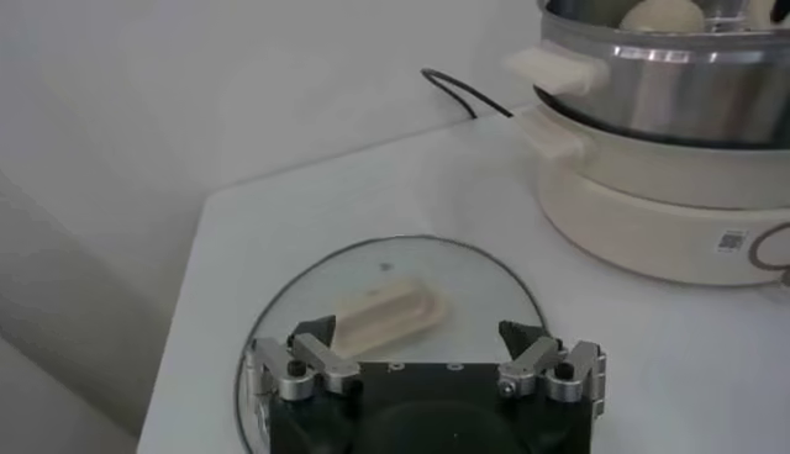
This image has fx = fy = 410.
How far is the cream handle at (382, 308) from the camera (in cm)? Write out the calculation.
True span: about 4.7 cm
Endpoints: (375, 289), (395, 341)
Span in pixels = sqrt((395 - 375)^2 + (341 - 289)^2) = 56 px
Depth = focal length * true span / span in pixels = 410 * 4.7 / 56 = 34.4 cm
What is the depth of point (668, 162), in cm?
29.4
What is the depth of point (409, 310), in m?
0.349
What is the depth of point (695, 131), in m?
0.270
